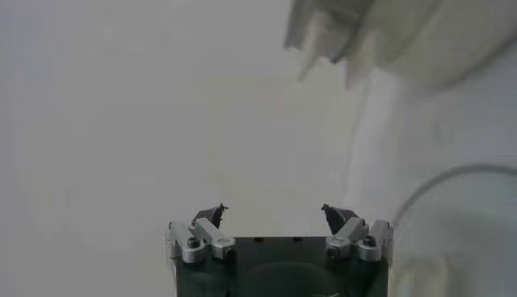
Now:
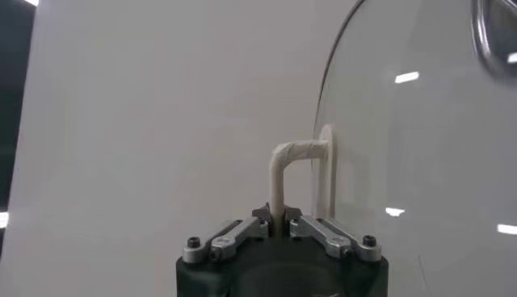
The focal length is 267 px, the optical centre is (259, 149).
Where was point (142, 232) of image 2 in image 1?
out of view
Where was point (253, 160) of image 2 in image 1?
[133, 87]
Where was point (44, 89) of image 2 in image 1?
out of view
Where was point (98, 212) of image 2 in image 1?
out of view
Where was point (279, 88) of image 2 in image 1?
[169, 33]
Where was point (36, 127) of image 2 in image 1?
out of view
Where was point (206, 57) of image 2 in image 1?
out of view
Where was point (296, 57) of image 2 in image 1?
[189, 12]
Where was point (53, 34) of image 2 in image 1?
out of view
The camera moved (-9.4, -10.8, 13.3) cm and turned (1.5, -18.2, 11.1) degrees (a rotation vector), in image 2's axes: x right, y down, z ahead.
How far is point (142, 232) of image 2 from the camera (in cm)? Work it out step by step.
Same point in image 1: out of view, so can't triangulate
Depth by eye ≈ 60.5 cm
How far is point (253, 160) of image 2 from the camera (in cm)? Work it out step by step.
Same point in image 1: (133, 87)
Lens distortion: small
Without the rotation = (133, 87) rotated by (-1.5, 18.2, -11.1) degrees = (218, 115)
Parallax in y = 115 - 160 = -45 px
Pixels from centre = 115 - 149 = -34 px
Depth = (focal length * move down - pixels from centre * move ahead) / parallax = (267 * (-10.8) - (-34) * 13.3) / (-45) = (-2883.6 - (-452.2)) / (-45) = -2431.4 / (-45) = 54.0 cm
